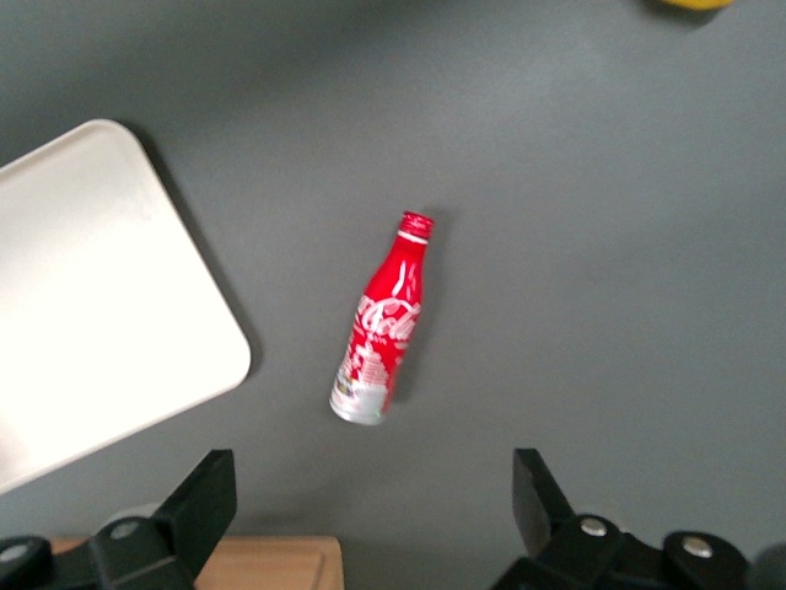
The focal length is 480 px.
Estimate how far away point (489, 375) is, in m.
0.448
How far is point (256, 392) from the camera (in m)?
0.461
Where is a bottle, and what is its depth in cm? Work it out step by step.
Pixel: (388, 307)
Edge pixels: (352, 420), (420, 214)
Size in pixels = sqrt((420 - 352)**2 + (420 - 214)**2) = 217 px
True size ~ 18.9 cm
Depth = focal length * true size / size in pixels = 480 * 18.9 / 217 = 41.8 cm
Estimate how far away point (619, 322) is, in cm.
43.4
